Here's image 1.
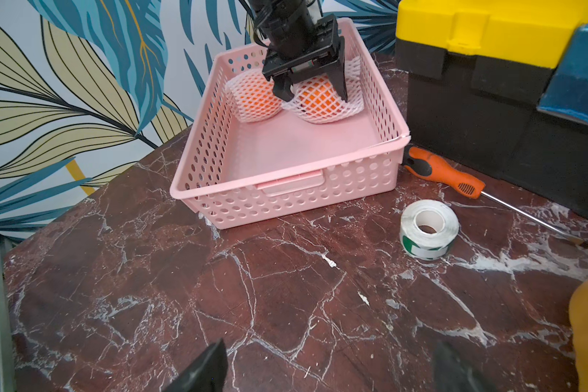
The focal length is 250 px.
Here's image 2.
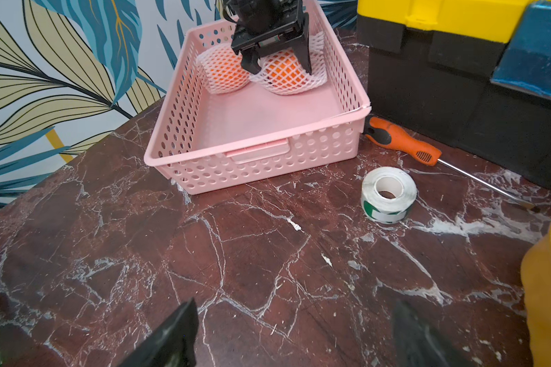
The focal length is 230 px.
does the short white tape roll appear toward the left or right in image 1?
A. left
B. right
B
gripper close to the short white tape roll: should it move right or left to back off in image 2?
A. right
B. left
B
